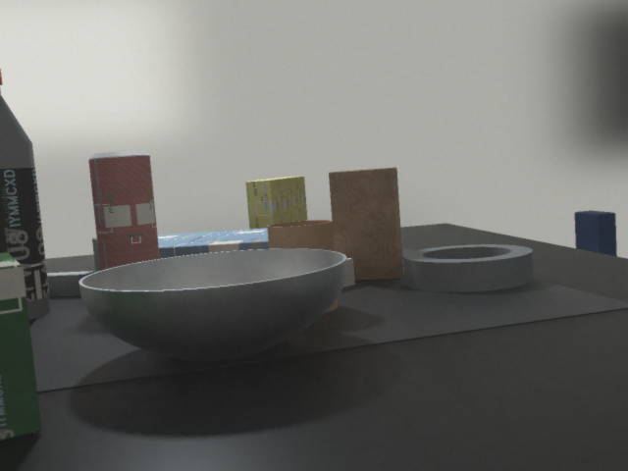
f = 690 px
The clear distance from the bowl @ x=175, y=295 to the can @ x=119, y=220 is 5 in.
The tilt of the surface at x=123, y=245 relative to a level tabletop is 90 deg.
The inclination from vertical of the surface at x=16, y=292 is 0 deg.
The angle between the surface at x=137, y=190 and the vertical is 0 deg.
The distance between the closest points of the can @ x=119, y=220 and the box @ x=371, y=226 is 6 in.
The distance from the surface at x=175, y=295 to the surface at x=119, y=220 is 11 in.
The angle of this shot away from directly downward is 85 deg.
